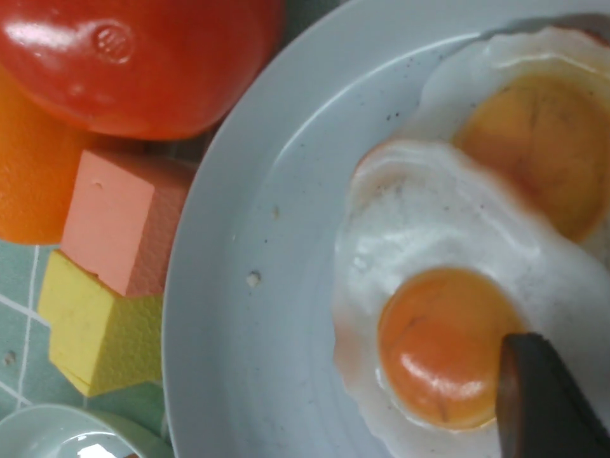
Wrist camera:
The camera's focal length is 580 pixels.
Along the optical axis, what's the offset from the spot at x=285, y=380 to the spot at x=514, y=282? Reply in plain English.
Just about -7 cm.
